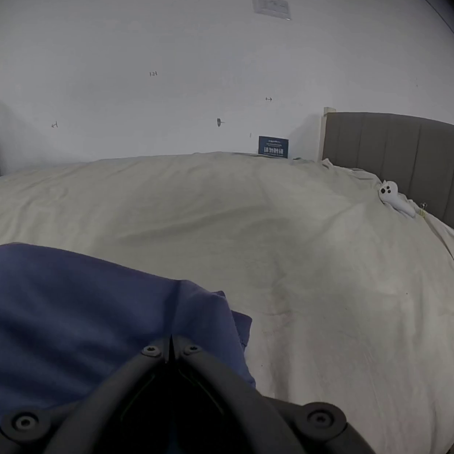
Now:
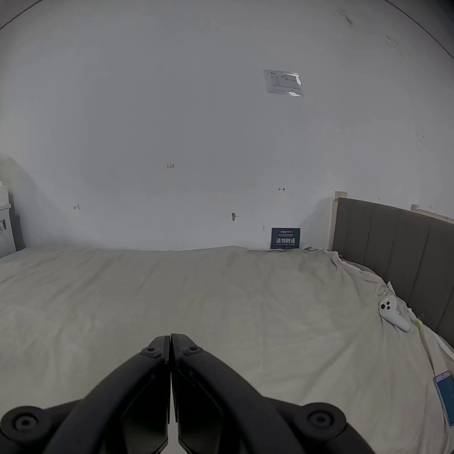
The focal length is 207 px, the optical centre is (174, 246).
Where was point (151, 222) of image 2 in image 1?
[133, 130]
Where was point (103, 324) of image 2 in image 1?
[78, 190]
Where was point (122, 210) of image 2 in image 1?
[102, 121]
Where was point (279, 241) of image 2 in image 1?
[267, 150]
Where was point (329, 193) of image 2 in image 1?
[318, 110]
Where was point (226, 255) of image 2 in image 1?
[212, 155]
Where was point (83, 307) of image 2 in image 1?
[58, 186]
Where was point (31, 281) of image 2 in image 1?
[6, 186]
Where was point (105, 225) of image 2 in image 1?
[84, 138]
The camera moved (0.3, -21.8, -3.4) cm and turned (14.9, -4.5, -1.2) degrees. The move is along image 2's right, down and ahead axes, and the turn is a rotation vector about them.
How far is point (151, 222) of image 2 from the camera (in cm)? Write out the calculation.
Same point in image 1: (133, 130)
Lens distortion: too large to triangulate
Depth ≈ 117.7 cm
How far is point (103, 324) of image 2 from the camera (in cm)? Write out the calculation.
Same point in image 1: (78, 190)
Lens distortion: too large to triangulate
Depth ≈ 50.0 cm
